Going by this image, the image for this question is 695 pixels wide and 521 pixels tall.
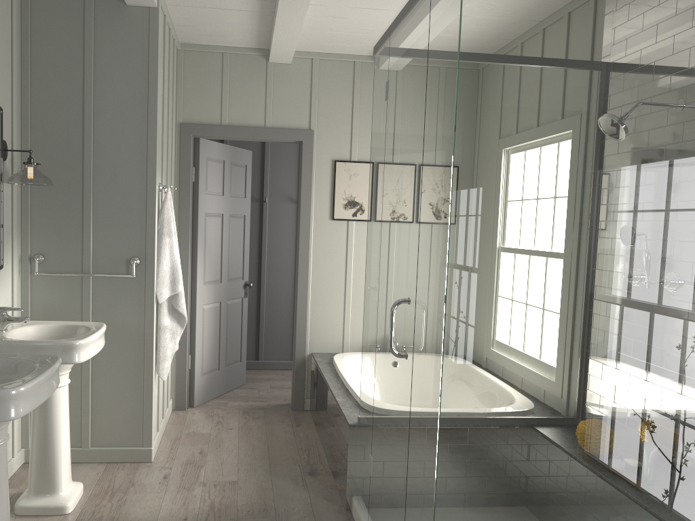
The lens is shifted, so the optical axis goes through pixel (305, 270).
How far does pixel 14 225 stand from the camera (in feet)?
10.9

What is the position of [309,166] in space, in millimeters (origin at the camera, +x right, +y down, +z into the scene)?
(34, -794, 4604)

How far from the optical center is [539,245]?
185 cm

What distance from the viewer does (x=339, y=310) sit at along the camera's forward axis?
474 centimetres

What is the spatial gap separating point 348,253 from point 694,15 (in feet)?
10.0

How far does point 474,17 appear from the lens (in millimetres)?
1775

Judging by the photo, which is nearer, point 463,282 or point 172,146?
point 463,282

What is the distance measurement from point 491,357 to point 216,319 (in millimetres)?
3343

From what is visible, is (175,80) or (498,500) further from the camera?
(175,80)

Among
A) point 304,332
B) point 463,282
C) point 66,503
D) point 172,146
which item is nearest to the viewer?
point 463,282

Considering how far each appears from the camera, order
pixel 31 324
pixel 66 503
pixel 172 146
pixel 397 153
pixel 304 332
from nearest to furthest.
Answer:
1. pixel 397 153
2. pixel 66 503
3. pixel 31 324
4. pixel 172 146
5. pixel 304 332

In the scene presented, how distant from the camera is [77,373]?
3.56 metres

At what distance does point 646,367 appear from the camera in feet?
6.30

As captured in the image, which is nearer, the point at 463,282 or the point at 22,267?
the point at 463,282

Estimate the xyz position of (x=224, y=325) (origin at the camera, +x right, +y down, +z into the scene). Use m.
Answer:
(-0.68, 0.47, 5.07)

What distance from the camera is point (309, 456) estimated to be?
3.82 metres

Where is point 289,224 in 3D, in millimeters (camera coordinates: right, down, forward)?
(-159, -447, 5958)

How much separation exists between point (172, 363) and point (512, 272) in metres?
3.32

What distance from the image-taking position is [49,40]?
340cm

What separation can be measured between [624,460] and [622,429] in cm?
10

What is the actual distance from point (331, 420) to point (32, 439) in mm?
1659

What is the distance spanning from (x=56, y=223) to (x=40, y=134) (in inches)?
20.2

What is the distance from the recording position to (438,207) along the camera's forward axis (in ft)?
6.30
